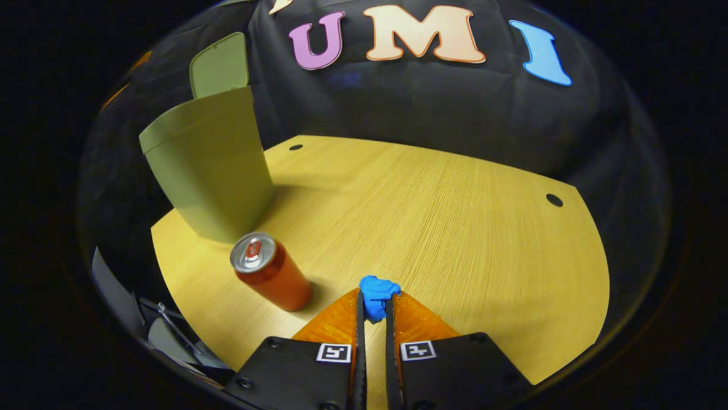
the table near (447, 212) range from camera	358 mm.
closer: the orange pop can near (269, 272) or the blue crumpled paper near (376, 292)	The blue crumpled paper.
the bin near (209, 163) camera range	229 mm.
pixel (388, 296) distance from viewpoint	124 mm.
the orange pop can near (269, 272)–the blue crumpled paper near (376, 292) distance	97 mm.
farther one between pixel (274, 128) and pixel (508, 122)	Pixel (274, 128).
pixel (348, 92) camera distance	622 mm.
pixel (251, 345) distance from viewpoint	166 mm.
